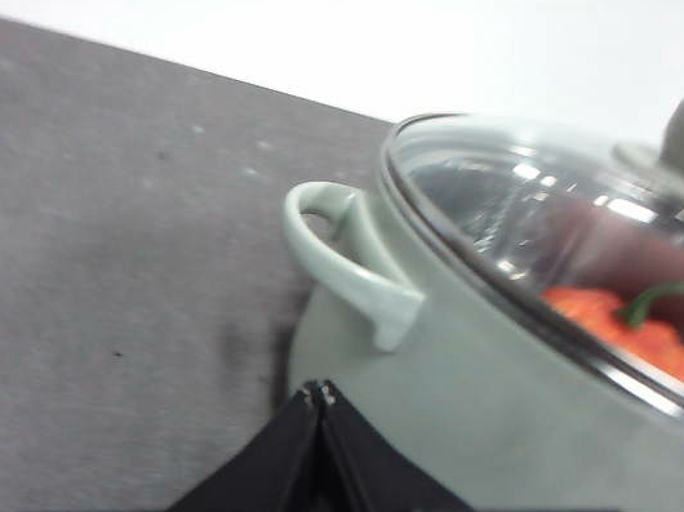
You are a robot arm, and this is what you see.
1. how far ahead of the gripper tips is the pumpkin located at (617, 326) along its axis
15.0 centimeters forward.
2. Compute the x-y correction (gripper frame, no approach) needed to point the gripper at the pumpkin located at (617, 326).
You'd move 14.8 centimeters to the right and 5.1 centimeters down.
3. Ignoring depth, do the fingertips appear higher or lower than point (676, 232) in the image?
In the image, the fingertips appear lower than point (676, 232).
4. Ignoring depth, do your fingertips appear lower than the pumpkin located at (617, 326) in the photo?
Yes.
